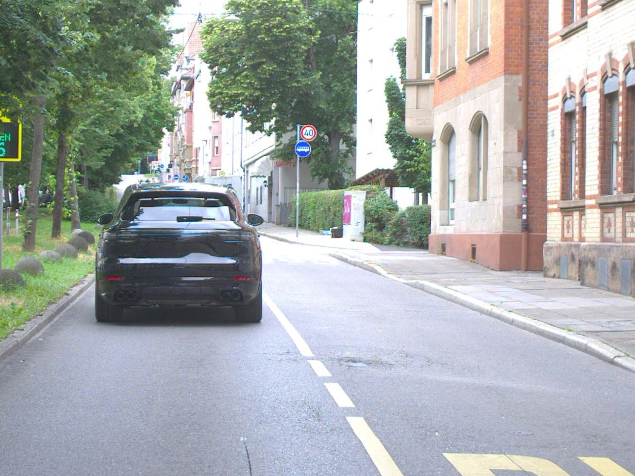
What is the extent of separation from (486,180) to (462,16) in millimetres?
5959

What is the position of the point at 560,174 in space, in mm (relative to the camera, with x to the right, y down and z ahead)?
(5091, -1320, 35075)

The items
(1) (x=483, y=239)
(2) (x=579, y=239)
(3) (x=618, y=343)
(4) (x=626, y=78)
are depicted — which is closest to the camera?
(3) (x=618, y=343)

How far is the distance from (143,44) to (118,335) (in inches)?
843

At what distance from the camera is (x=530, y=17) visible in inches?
1378

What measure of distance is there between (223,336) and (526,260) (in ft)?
59.0

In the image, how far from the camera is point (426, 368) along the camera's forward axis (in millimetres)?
15098

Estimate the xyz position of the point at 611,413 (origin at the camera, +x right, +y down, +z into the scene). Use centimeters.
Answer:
(220, 131, 1255)

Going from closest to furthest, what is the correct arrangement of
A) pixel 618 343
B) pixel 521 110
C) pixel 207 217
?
1. pixel 618 343
2. pixel 207 217
3. pixel 521 110

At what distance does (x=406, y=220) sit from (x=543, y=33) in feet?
78.0

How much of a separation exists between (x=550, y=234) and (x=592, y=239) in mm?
5387

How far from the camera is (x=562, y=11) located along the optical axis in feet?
115

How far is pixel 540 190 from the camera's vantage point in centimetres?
3499

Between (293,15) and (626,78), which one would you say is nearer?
(626,78)

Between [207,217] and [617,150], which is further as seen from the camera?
[617,150]

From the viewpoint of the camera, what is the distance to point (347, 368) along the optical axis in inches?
580

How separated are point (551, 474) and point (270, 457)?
161 cm

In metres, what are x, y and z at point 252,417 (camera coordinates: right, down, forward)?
(-0.45, 1.23, 11.50)

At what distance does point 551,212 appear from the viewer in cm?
3506

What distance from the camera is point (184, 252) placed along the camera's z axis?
1849 centimetres

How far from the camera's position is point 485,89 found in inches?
1526

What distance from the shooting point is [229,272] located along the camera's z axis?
18.5 metres

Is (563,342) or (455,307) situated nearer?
(563,342)
